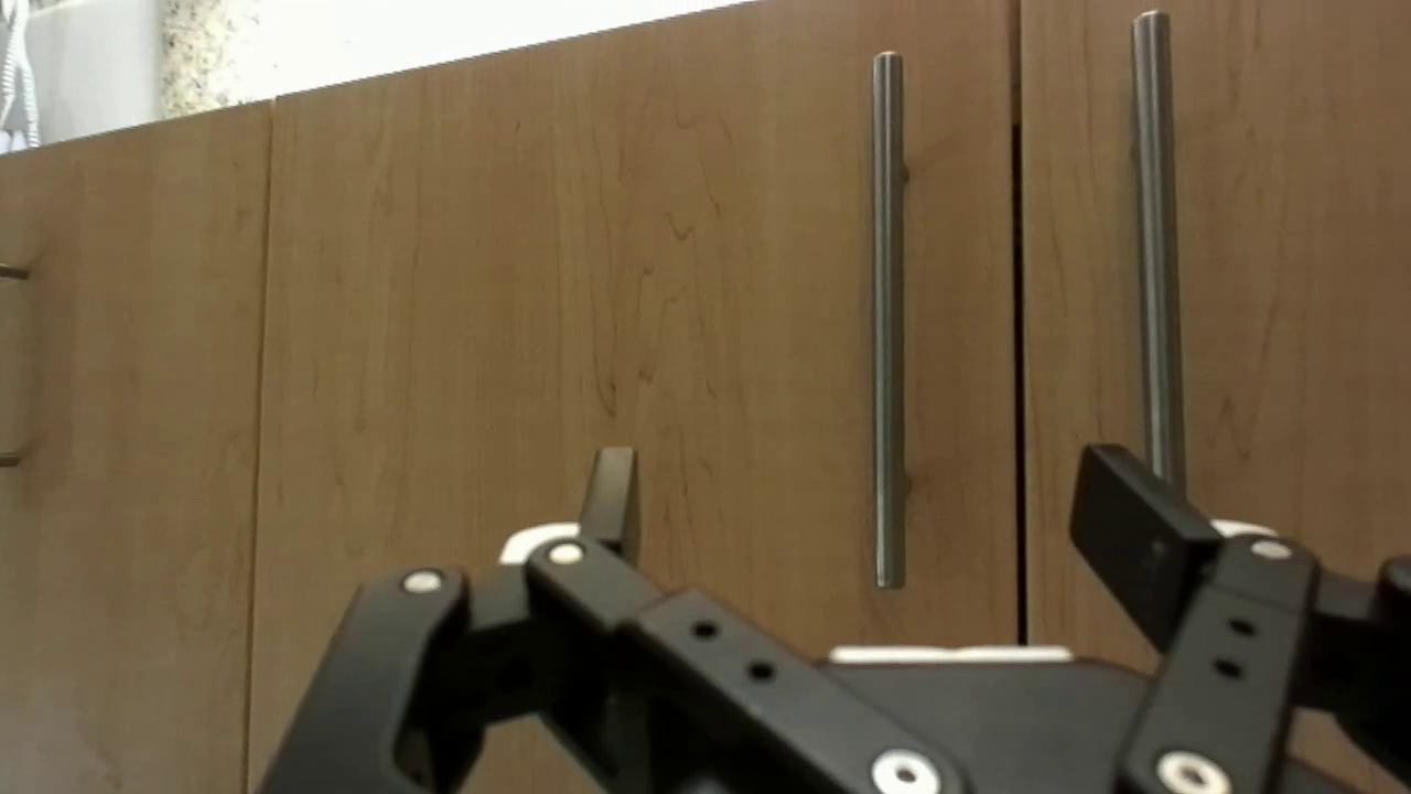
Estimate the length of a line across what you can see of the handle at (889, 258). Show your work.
Real size ≈ 20.8 cm
Opposite edges: (889, 52), (889, 589)
Size in the image = 589 - 52 = 537 px
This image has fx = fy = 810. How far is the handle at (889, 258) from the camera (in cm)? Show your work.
Depth = focal length · real size / size in the image = 810 · 20.8 / 537 = 31.4 cm
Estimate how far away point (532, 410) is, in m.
0.389
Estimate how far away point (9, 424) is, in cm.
55.6
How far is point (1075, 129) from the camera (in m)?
0.307
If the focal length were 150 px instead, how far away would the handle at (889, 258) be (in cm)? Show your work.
Depth = focal length · real size / size in the image = 150 · 20.8 / 537 = 5.8 cm
